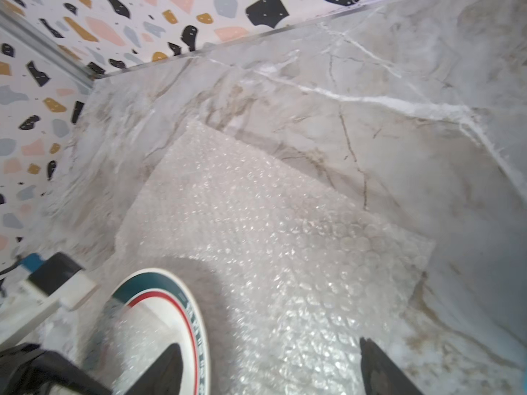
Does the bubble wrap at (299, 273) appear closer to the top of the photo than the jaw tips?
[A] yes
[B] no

[A]

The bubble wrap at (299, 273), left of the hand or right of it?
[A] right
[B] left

[A]

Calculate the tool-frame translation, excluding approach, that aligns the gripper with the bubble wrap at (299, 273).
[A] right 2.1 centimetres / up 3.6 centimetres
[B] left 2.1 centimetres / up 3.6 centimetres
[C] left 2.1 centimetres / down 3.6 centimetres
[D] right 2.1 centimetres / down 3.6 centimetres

[D]

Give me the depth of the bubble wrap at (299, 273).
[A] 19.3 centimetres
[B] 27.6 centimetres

[A]

